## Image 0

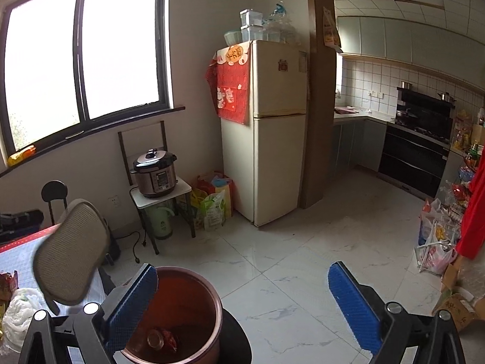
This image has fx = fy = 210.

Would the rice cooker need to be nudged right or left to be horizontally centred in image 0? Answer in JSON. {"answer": "right"}
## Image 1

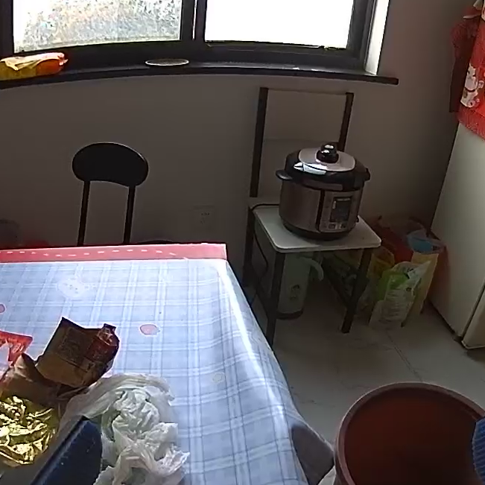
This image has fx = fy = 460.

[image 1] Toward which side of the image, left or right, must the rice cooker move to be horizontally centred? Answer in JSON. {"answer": "left"}
